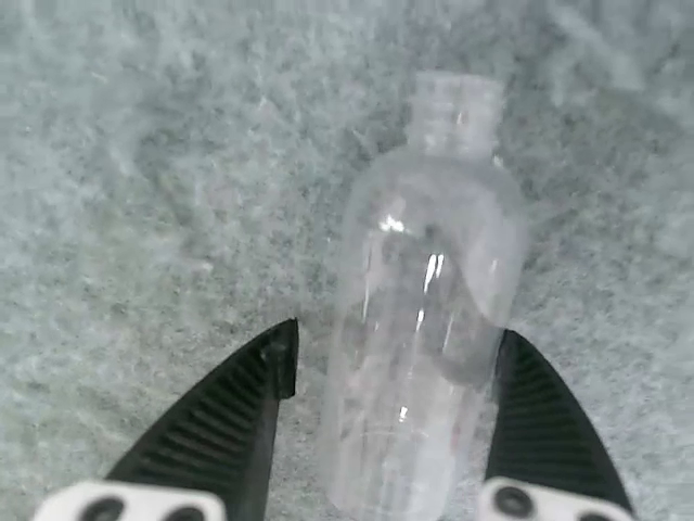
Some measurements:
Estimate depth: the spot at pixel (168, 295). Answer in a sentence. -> The spot at pixel (168, 295) is at a depth of 15.0cm.
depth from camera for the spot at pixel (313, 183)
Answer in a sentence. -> Along the camera's viewing axis, the spot at pixel (313, 183) is 13.4cm out.
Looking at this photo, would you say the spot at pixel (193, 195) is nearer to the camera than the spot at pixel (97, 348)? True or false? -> true
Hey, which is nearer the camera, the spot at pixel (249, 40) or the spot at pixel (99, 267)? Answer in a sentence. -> In the depth comparison of the spot at pixel (249, 40) and the spot at pixel (99, 267), the closer one is the spot at pixel (249, 40).
